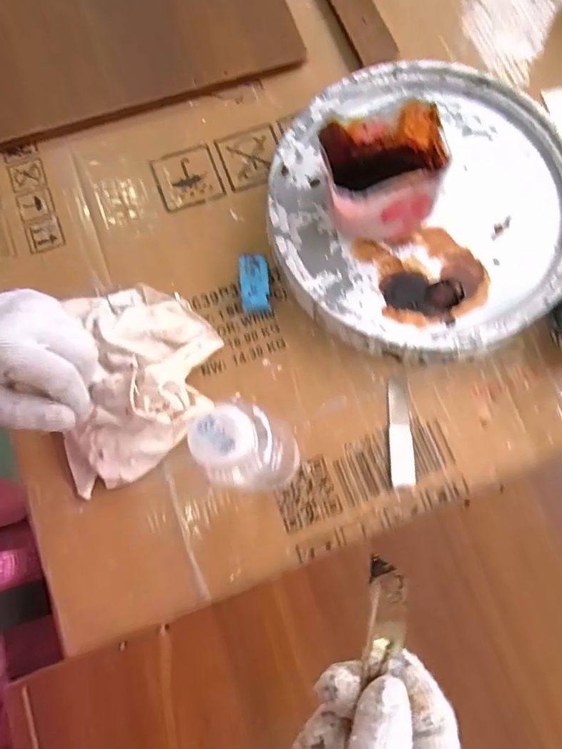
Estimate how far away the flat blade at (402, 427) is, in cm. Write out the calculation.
Edges: (397, 378), (404, 489)
Actual size ≈ 10.0 cm
Apparent size = sqrt((404 - 397)^2 + (489 - 378)^2) = 111 px
Focal length ≈ 500 px
Distance = focal length * actual size / apparent size = 500 * 10.0 / 111 = 45.0 cm
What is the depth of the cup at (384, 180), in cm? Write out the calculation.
Edges: (404, 103), (404, 240)
Actual size ≈ 11.9 cm
Apparent size = 240 - 103 = 137 px
Distance = focal length * actual size / apparent size = 500 * 11.9 / 137 = 43.4 cm
